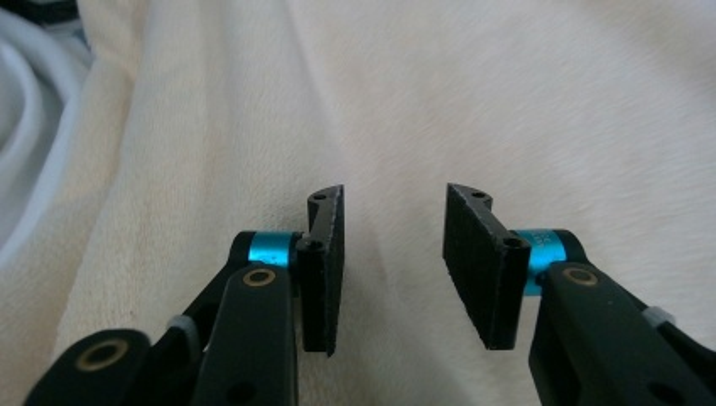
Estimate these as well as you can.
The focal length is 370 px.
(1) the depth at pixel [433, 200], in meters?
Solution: 0.135 m
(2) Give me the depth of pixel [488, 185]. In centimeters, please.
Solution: 13.5 cm
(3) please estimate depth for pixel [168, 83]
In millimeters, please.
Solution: 179 mm
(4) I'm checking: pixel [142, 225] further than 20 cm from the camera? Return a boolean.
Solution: false
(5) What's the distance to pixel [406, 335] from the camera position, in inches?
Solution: 4.6 in
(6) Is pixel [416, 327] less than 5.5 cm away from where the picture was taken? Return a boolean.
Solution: false
